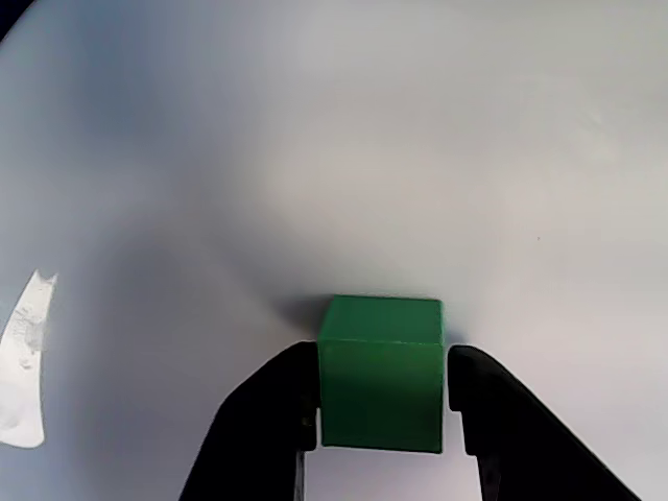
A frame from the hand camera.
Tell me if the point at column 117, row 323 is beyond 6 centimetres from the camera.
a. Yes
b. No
a
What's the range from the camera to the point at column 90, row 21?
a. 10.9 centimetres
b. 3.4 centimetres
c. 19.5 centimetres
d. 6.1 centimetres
a
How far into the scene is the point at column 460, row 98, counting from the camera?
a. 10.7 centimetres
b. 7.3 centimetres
a
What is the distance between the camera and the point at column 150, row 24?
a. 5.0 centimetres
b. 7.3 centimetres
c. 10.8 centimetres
c
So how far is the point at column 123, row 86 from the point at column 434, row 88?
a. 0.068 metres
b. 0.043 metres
a
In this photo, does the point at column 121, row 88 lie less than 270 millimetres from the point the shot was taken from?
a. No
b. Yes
b
